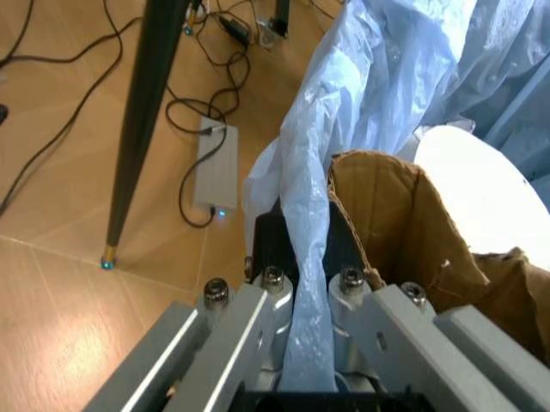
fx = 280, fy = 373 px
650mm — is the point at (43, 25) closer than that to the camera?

no

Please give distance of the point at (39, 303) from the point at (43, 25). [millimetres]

674mm

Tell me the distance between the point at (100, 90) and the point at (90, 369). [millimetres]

633mm

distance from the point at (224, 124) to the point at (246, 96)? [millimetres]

222mm

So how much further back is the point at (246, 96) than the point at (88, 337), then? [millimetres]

507mm

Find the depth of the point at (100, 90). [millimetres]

890mm

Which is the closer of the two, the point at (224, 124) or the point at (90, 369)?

the point at (90, 369)

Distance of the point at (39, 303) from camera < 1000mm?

yes

